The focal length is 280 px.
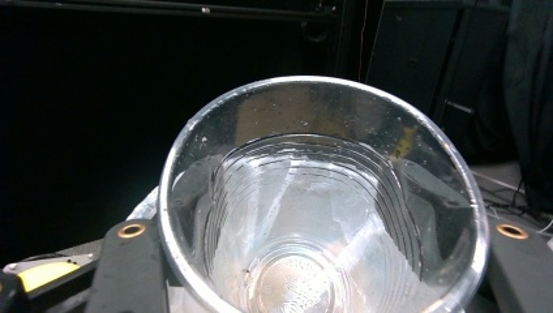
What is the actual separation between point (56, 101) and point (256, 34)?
0.762m

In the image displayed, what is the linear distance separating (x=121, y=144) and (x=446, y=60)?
4.762ft

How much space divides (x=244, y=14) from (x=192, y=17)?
0.683 feet

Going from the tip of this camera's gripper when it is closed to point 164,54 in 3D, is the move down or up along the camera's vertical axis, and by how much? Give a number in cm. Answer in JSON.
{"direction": "up", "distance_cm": 37.6}

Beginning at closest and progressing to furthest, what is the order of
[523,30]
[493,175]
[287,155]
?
[287,155] → [523,30] → [493,175]

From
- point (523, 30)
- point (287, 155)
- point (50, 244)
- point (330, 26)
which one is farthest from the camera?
point (523, 30)

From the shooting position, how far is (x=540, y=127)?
5.178 feet

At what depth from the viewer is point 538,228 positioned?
1.598 metres

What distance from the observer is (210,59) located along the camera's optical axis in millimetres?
1121

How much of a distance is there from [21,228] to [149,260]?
1338 mm

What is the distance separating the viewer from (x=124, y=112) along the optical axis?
1.036 metres

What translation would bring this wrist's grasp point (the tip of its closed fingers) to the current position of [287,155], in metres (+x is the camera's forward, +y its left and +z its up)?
(0.033, 0.003, 0.007)

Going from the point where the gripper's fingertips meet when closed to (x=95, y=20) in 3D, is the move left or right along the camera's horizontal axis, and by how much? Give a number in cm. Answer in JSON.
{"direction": "left", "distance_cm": 57.3}

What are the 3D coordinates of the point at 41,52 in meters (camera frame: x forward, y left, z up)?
(0.855, 0.714, 0.314)

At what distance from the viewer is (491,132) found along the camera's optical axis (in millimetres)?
1803

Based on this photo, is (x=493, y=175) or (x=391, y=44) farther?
(x=493, y=175)

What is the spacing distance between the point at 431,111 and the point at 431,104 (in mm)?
32

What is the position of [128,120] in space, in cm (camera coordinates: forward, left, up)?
(105.4, 55.0, 13.3)

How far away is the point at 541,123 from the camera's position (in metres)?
1.571

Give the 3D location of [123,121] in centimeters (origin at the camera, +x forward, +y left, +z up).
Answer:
(104.7, 56.7, 12.7)

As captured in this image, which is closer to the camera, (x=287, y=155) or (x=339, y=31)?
(x=287, y=155)

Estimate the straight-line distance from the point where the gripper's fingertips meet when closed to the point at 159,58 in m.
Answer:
1.065

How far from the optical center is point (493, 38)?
4.381 ft

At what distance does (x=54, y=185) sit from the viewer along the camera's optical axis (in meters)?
1.021

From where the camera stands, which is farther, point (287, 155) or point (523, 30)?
point (523, 30)

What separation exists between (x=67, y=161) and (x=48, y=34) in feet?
1.384

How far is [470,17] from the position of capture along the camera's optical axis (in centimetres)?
118.5
